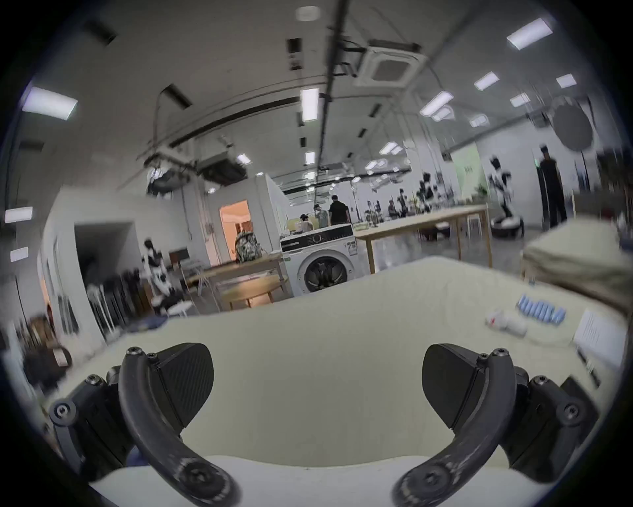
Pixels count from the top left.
The z-distance from the camera to the point at (178, 253) is 15 ft.
Along the camera's viewing axis, the point at (404, 194) is 20 ft out.
The point at (203, 292) is at a depth of 14 ft.
Of the two, the point at (270, 222) and the point at (250, 252), the one nearest the camera is the point at (250, 252).
The segment joining the point at (178, 253) and the point at (203, 292) has a length of 5 ft.
The camera is separated from the point at (345, 268) by 5 ft.
